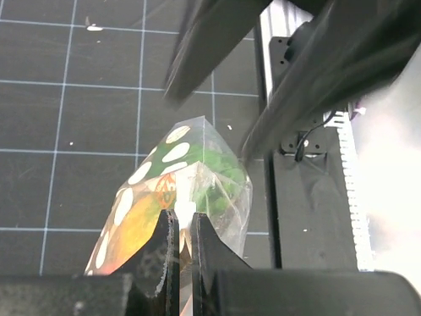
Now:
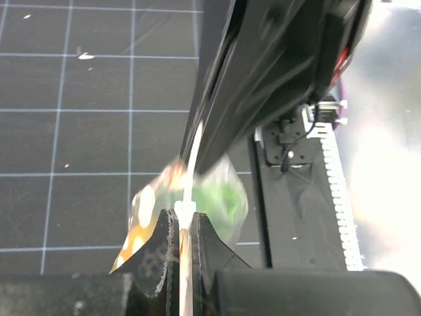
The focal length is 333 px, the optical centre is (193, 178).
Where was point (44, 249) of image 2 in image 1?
[45, 230]
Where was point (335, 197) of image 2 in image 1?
[349, 190]
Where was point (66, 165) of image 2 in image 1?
[71, 143]
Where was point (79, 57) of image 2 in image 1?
[88, 28]
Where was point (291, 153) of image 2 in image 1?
[306, 142]
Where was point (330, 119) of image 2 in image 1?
[349, 107]
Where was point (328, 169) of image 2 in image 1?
[343, 161]
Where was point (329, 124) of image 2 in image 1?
[347, 114]
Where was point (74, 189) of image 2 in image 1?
[79, 168]
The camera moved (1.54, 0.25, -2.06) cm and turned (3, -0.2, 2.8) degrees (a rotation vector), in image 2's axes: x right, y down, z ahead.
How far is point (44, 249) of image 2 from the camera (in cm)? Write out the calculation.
Match in image 1: (45, 230)
Lens distortion: small
Corrected for the turn = (45, 230) rotated by (-3, 0.2, -2.8) degrees = (48, 255)
Shift in y = 255 - 249 = 6 px, too small to triangulate
Depth: about 43.2 cm
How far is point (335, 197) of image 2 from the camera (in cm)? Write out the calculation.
Match in image 1: (349, 190)
Lens distortion: small
Corrected for the turn = (349, 190) rotated by (-3, 0.2, -2.8) degrees = (352, 200)
Shift in x = 352 - 335 = 17 px
Pixels from centre = 352 - 193 = 159 px
Depth = (focal length * move right - pixels from centre * move ahead) / shift = (333 * 1.54 - 159 * (-2.06)) / 17 = (512.82 - (-327.54)) / 17 = 840.36 / 17 = 49.4 cm
